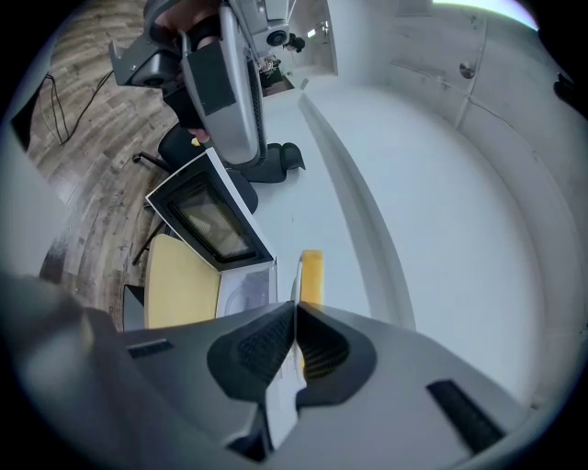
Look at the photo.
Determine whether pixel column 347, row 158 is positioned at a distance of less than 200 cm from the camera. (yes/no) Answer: yes
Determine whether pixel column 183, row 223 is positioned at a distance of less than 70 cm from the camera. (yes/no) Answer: yes
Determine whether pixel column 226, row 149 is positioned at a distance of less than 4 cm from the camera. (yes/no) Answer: no
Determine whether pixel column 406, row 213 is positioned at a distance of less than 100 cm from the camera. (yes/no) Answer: yes
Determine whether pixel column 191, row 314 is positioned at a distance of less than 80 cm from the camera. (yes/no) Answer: yes
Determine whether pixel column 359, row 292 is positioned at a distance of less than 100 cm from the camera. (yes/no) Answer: yes
